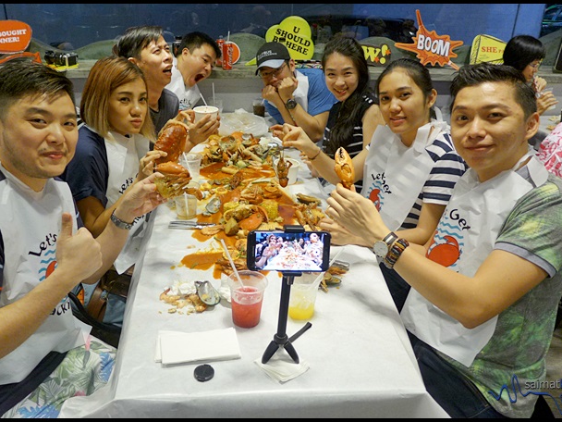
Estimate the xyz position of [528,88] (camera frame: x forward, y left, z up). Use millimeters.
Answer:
(1866, -1014, 505)

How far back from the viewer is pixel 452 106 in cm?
200

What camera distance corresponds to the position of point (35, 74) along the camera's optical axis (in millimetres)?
1604

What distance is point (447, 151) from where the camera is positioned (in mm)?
2544

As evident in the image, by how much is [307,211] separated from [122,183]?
119cm

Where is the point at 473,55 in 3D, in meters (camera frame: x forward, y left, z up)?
(5.74, -2.45, 1.99)

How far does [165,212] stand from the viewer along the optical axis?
2.69 metres

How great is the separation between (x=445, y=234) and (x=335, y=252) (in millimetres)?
531

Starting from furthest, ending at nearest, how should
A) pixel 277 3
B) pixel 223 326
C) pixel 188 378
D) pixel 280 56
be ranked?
1. pixel 277 3
2. pixel 280 56
3. pixel 223 326
4. pixel 188 378

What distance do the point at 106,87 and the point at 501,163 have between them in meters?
2.11

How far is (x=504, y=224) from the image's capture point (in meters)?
1.86

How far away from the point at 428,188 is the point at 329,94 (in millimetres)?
2315

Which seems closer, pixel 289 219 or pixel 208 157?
pixel 289 219

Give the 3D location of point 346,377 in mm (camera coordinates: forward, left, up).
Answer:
(1518, -223, -573)

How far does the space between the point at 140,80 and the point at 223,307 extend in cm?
156

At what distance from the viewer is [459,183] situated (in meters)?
2.16

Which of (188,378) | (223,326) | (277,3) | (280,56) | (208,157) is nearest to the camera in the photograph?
(188,378)

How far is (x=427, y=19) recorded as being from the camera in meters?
5.67

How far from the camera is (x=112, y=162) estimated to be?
2601 mm

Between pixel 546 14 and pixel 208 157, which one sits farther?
pixel 546 14

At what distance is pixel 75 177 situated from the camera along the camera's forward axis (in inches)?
95.2

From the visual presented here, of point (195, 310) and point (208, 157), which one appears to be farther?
point (208, 157)

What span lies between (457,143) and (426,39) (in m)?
4.28
